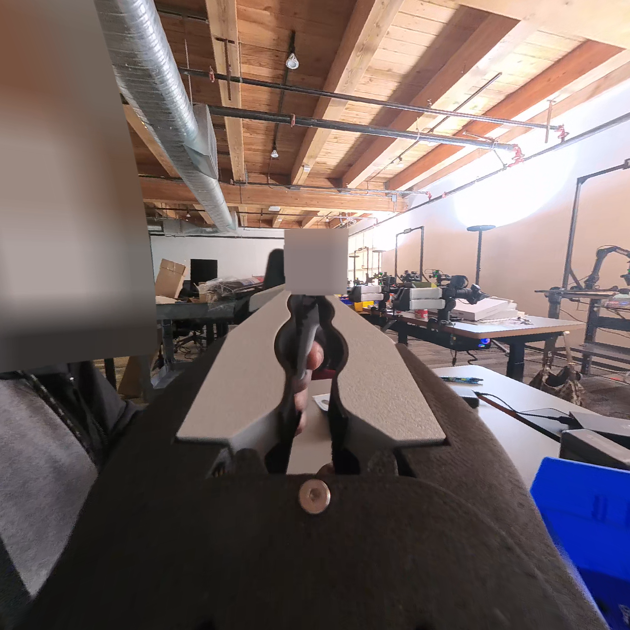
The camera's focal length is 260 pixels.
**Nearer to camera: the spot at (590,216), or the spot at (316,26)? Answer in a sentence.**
In the depth comparison of the spot at (590,216) and the spot at (316,26), the closer one is the spot at (316,26).

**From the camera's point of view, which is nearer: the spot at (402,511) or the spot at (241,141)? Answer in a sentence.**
Of the two, the spot at (402,511) and the spot at (241,141), the one nearest the camera is the spot at (402,511).

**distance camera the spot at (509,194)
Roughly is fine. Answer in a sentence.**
In this image, the depth of the spot at (509,194) is roughly 4.1 m.

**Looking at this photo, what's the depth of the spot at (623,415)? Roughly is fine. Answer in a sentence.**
Measured from the camera, the spot at (623,415) is 2.1 m away.

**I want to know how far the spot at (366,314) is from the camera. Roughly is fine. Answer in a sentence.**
Measured from the camera, the spot at (366,314) is 2.5 m away.

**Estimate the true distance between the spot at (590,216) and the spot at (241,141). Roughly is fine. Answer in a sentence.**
The real-world distance between the spot at (590,216) and the spot at (241,141) is approximately 4.7 m.

